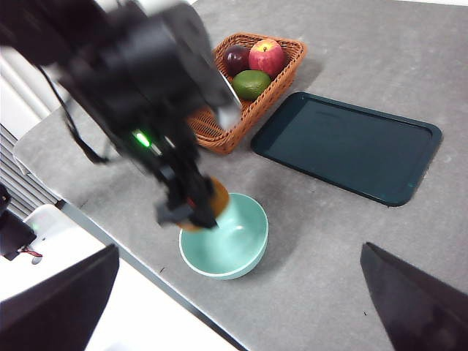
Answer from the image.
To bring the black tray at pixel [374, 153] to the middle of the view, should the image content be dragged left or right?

Left.

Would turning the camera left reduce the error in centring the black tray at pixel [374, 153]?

No.

